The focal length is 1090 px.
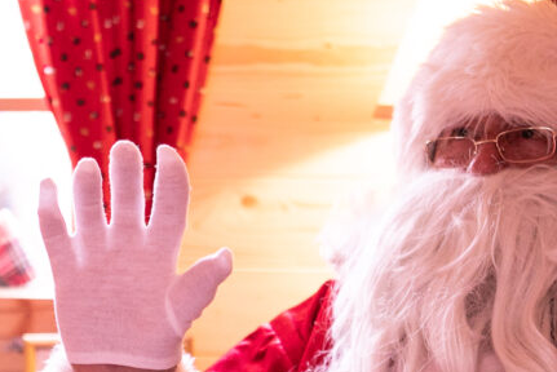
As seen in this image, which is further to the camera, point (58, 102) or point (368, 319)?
point (58, 102)

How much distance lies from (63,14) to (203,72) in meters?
0.31

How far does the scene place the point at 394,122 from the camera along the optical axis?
1.69 meters

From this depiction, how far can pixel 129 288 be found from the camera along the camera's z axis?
1.17 meters

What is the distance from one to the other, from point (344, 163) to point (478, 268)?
100cm

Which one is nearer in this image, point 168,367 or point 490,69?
point 168,367

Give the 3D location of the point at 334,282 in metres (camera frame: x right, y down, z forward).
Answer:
(0.08, 0.14, 1.60)

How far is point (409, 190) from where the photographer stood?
1.53 m

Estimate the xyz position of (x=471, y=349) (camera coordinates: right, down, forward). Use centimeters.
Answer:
(23, 20, 136)

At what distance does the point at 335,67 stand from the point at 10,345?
0.93m

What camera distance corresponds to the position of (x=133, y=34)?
2.27m

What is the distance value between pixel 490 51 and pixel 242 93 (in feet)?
3.05

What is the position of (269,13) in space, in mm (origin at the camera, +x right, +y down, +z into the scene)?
(-22, -367, 2377)

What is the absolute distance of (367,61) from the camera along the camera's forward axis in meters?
2.39

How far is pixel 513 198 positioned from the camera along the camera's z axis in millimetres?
1447

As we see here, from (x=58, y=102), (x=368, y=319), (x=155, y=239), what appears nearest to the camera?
(x=155, y=239)

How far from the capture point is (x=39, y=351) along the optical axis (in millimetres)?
2127

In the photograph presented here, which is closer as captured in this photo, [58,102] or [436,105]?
[436,105]

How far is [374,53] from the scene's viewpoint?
239 centimetres

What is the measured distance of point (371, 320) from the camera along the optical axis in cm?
144

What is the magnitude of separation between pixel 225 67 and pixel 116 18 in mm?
265

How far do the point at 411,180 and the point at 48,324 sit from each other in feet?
3.56

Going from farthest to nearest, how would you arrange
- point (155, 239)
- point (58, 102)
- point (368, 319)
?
point (58, 102) → point (368, 319) → point (155, 239)
